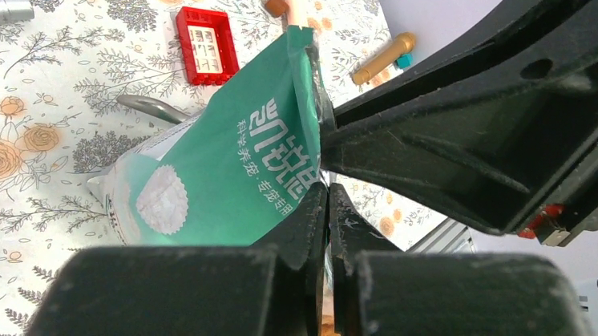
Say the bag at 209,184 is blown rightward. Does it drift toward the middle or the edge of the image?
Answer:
The middle.
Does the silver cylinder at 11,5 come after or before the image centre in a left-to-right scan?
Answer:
Before.
